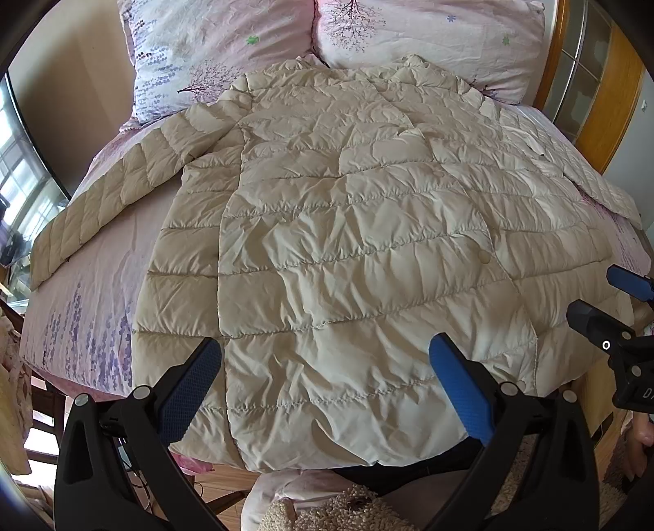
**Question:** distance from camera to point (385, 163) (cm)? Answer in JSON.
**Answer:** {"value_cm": 20.6}

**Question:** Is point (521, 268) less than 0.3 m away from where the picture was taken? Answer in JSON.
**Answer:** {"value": true}

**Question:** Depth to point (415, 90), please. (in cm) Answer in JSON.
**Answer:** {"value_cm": 33.0}

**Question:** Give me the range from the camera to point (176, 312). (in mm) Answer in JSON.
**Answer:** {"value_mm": 140}

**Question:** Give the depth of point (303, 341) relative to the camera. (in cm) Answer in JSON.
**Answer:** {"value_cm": 13.3}

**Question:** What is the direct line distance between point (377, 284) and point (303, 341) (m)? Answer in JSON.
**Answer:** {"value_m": 0.053}

